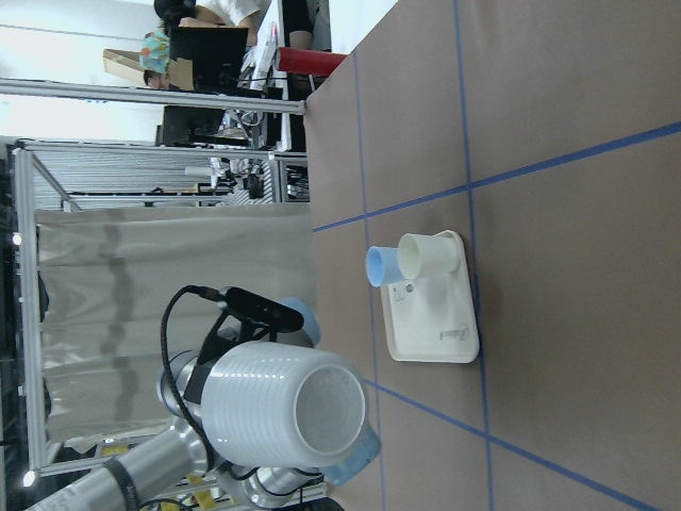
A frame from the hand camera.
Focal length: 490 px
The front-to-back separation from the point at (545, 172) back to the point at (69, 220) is 116.5cm.
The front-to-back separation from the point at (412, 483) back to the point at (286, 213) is 108.4cm.
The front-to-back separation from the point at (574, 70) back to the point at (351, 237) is 65.2cm.
